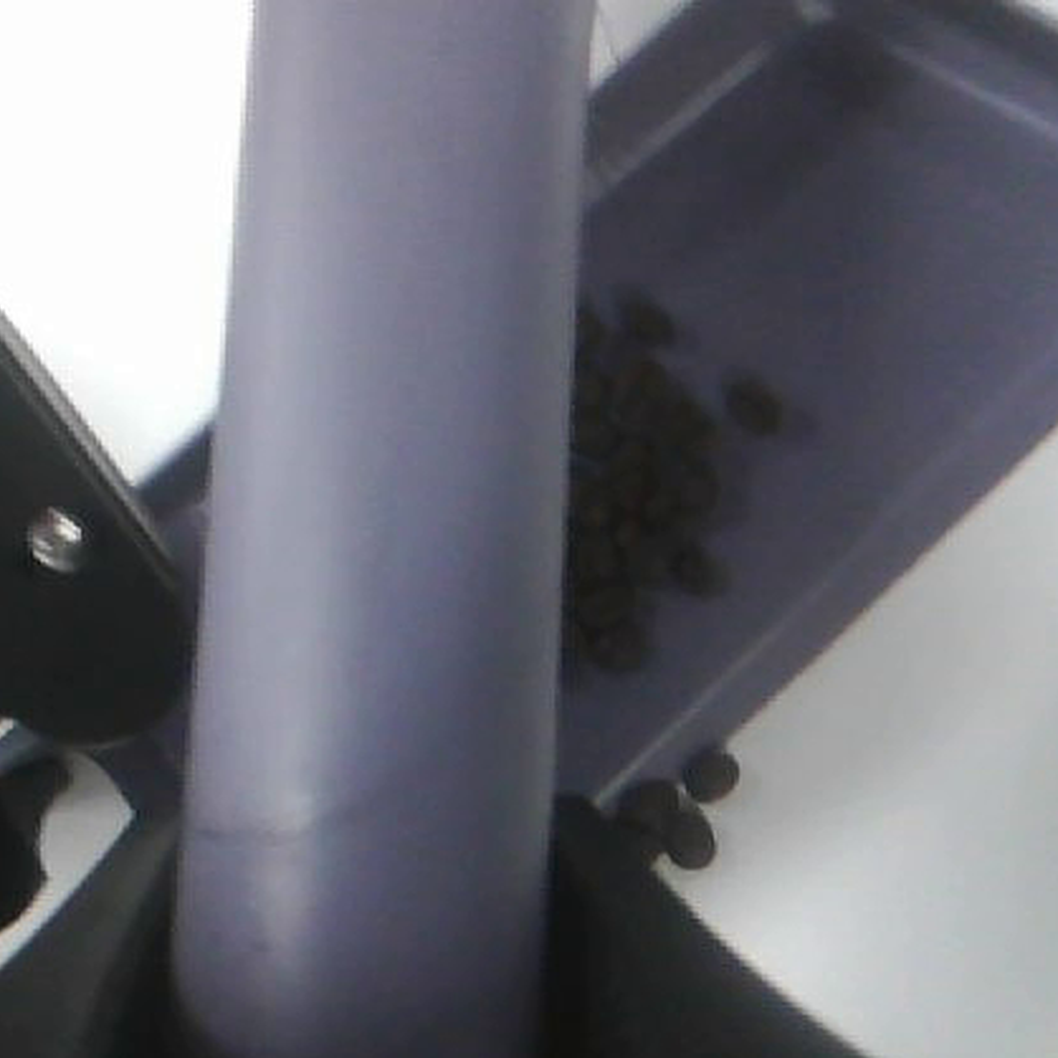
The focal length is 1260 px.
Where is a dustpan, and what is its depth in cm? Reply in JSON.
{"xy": [889, 206], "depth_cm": 21.9}
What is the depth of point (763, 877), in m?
0.228
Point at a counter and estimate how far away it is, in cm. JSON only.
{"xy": [965, 839], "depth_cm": 21.6}
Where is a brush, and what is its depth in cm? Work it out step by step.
Pixel: (383, 507)
Edge pixels: (203, 595), (557, 618)
Apparent span = √((557 − 203)² + (618 − 595)²) = 355 px
Actual span ≈ 2.8 cm
Depth = focal length × actual span / apparent span = 1260 × 2.8 / 355 = 9.9 cm
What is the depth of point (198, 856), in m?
0.096
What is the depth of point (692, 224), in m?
0.231
